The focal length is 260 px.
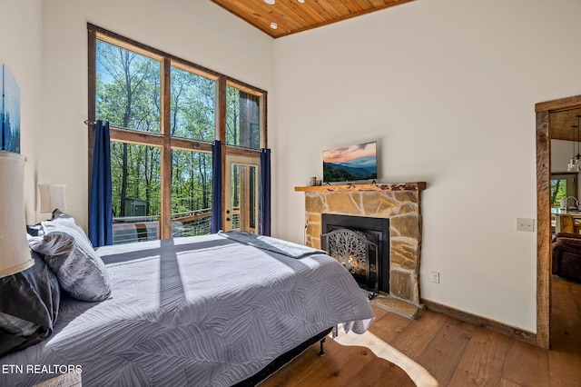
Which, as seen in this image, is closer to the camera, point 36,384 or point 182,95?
point 36,384

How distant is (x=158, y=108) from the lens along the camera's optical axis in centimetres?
344

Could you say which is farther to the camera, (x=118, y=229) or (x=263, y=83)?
(x=263, y=83)

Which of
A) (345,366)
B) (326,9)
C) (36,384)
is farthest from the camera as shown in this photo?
(326,9)

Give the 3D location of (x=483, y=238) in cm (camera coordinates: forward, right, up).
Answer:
(259, 193, -45)

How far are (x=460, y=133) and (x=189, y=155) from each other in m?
3.38

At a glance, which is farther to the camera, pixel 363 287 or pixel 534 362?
pixel 363 287

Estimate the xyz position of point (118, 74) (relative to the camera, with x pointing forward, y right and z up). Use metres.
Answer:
(3.15, -2.08, 1.44)

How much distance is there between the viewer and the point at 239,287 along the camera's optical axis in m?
1.47

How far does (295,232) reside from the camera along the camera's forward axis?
14.6 feet

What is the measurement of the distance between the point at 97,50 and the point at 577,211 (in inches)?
373

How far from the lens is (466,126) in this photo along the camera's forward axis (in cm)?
269

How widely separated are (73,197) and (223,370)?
258 centimetres

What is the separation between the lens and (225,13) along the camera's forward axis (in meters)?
4.00

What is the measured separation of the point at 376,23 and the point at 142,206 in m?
3.87

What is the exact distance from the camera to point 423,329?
99.3 inches

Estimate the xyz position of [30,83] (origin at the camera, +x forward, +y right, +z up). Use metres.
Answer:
(2.08, -2.09, 0.88)

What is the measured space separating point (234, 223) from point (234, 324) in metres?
3.00

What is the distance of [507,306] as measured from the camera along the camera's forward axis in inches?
96.8

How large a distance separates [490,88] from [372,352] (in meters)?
2.70

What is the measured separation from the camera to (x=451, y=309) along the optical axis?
2.78 m

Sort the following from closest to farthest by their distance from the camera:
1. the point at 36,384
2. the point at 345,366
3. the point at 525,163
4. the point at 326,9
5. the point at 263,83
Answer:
the point at 36,384 → the point at 345,366 → the point at 525,163 → the point at 326,9 → the point at 263,83

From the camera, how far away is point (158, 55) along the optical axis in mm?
3367
